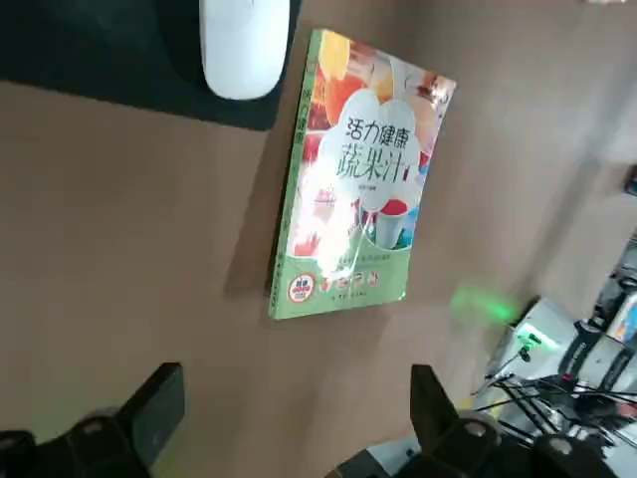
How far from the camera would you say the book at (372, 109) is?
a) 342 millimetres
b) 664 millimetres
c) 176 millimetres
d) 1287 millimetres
a)
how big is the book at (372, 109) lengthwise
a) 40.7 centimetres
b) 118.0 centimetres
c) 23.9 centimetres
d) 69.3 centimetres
c)
